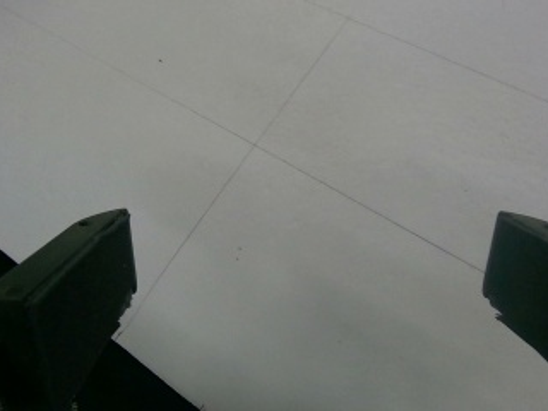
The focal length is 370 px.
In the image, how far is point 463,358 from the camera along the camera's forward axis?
14.5 centimetres

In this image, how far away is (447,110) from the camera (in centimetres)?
18.2

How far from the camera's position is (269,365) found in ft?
0.49

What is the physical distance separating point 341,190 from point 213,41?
0.11m

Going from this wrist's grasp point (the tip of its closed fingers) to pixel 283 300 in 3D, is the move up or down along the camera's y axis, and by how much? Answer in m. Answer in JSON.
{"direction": "down", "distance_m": 0.032}

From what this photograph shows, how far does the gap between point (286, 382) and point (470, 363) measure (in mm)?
72

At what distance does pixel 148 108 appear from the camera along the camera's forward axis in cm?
19.6

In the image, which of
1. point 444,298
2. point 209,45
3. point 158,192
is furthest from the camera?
point 209,45

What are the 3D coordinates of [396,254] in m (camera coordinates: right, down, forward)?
(0.053, 0.021, 0.161)

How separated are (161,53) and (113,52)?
0.03 m

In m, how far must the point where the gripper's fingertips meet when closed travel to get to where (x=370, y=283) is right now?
0.06

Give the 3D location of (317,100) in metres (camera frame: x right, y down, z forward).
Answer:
(0.022, -0.054, 0.189)

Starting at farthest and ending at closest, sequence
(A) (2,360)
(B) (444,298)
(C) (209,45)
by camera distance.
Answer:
(C) (209,45), (B) (444,298), (A) (2,360)

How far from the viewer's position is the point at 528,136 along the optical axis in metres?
0.17

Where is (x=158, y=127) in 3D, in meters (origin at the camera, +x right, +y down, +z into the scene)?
(-0.060, -0.040, 0.192)

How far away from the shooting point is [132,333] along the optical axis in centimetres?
15.9

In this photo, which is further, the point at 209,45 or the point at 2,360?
the point at 209,45

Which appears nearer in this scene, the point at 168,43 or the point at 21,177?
the point at 21,177

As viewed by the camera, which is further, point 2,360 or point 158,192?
point 158,192

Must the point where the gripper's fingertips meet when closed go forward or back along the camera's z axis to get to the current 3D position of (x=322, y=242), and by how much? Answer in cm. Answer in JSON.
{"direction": "forward", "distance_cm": 5.3}

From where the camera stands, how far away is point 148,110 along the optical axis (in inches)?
7.71

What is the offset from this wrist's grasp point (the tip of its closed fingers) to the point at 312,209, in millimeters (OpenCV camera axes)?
(9, -7, 58)

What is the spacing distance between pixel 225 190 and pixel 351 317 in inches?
3.17

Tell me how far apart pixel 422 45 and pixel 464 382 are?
162mm

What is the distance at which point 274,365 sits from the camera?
150mm

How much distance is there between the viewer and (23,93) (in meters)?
0.21

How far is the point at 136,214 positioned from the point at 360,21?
0.16 metres
